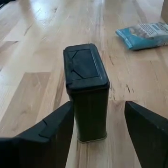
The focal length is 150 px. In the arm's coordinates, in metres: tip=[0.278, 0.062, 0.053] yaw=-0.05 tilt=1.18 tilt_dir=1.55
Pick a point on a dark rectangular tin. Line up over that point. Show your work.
Dark rectangular tin: at (86, 93)
Going straight down, the gripper lands at: (101, 151)
Gap right in the picture ≈ -0.009 m
Gap up in the picture ≈ 0.006 m
Picture right, in the arm's axes = (cos(yaw), sin(yaw)) = (cos(-0.05), sin(-0.05)) = (0.999, -0.050)
Picture up, in the arm's axes = (-sin(yaw), cos(yaw)) = (0.050, 0.999)
Move = gap right × picture right + gap up × picture up = -0.009 × (0.999, -0.050) + 0.006 × (0.050, 0.999) = (-0.009, 0.006) m
Target = tip + move = (0.278, 0.062) + (-0.009, 0.006) = (0.269, 0.068) m
Length of the move = √((-0.009)² + 0.006²) = 0.011 m
Lined up already (within 0.02 m)? 0.011 < 0.02, so yes
